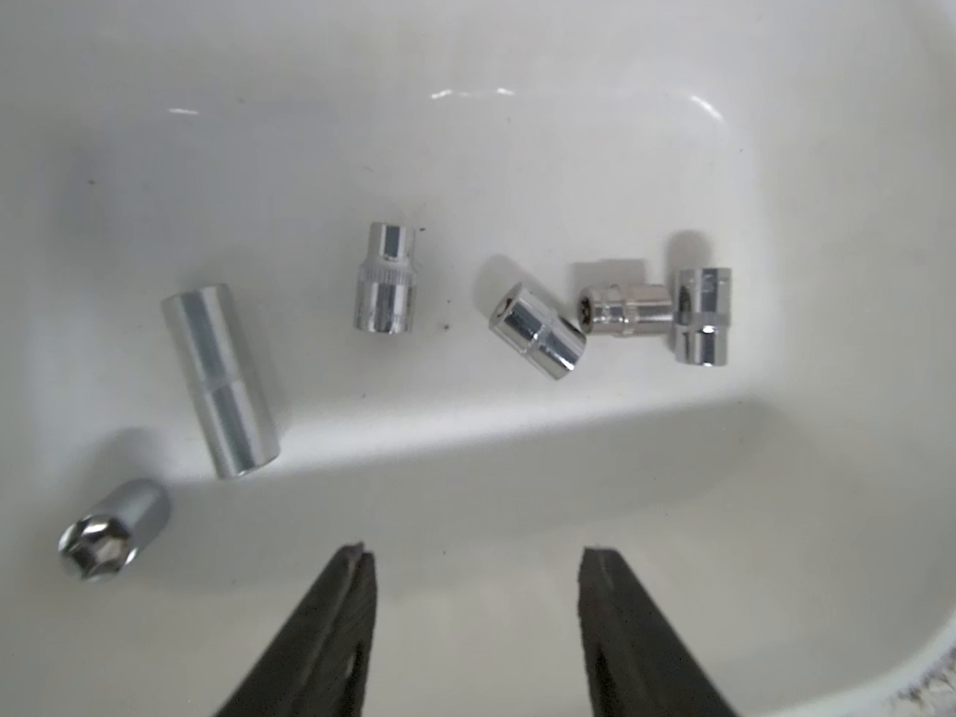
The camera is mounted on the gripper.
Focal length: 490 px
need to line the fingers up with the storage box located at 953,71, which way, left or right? right
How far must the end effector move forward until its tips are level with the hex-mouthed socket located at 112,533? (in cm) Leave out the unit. 2.7
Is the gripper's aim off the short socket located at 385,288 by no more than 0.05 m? Yes.
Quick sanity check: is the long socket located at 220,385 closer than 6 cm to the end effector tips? No.
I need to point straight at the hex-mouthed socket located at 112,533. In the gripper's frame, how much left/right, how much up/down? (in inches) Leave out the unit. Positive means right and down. [-3.8, 1.0]
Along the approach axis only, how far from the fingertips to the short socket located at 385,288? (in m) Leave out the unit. 0.071
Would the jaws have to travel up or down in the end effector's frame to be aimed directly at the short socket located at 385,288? up
